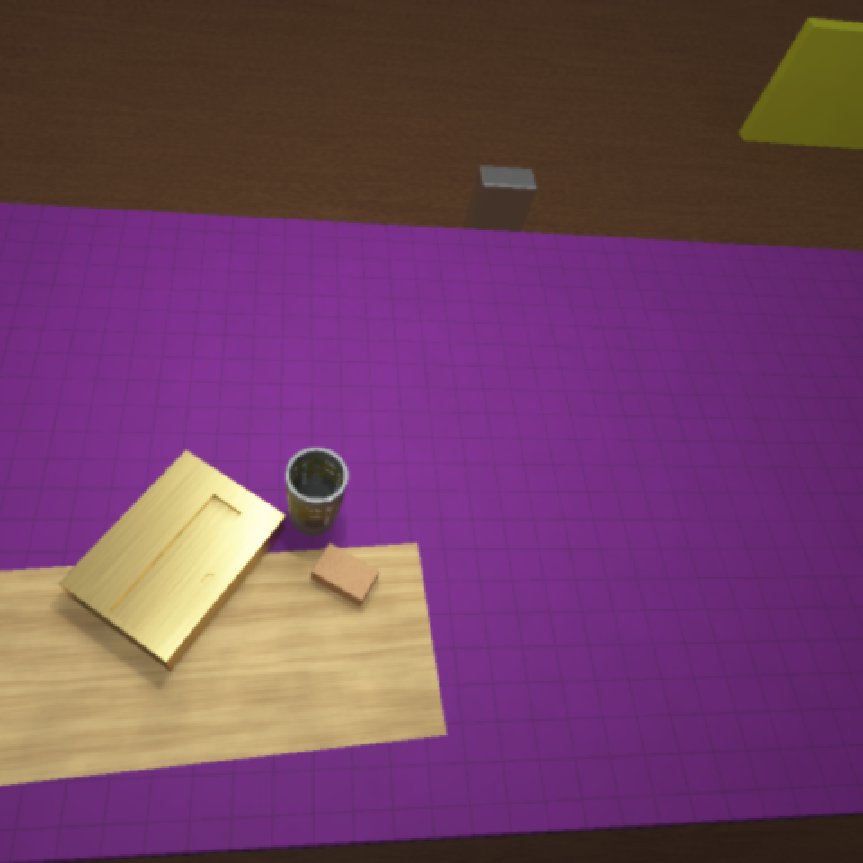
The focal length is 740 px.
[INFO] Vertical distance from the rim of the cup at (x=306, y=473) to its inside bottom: 92 millimeters
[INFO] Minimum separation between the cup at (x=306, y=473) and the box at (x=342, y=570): 18 millimeters
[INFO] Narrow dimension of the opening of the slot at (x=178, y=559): 38 millimeters
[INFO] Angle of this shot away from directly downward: 33°
